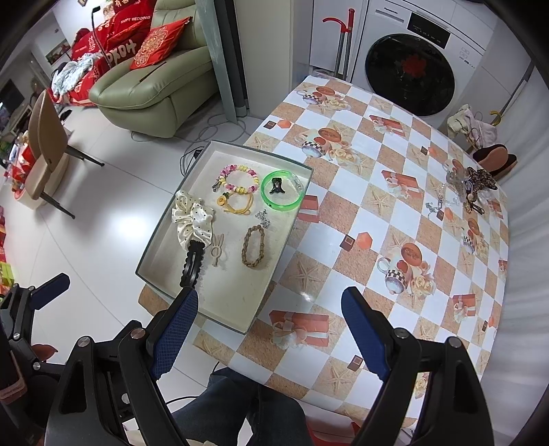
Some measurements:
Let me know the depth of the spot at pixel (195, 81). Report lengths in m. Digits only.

0.81

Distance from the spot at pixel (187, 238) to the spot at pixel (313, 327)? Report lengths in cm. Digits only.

25

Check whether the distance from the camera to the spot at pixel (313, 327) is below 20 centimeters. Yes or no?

no

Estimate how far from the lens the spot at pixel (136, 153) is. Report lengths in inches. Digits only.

45

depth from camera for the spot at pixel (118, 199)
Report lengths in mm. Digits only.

1052

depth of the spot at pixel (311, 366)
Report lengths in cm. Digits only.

28

